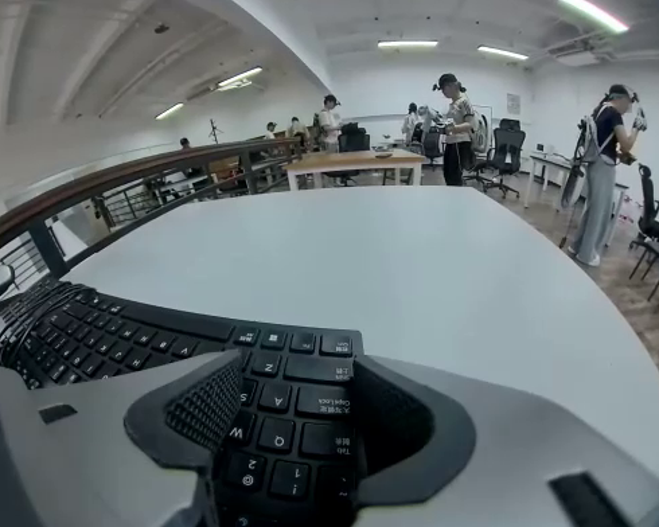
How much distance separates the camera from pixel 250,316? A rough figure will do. 21 cm.
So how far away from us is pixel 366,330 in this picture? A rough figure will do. 19 cm.
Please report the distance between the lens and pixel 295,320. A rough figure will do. 21 cm.
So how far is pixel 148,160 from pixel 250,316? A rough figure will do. 93 cm.
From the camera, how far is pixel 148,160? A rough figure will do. 61 cm.
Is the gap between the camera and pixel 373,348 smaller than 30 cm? Yes.
